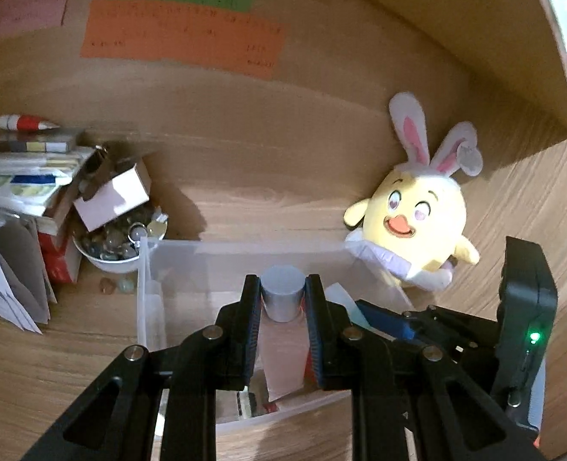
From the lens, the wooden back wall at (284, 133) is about thirty centimetres away.
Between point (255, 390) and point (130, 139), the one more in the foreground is point (255, 390).
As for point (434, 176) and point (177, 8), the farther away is point (434, 176).
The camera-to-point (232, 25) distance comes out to twenty centimetres.
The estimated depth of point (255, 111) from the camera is twenty-seven centimetres.
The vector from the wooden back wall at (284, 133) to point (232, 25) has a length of fourteen centimetres.
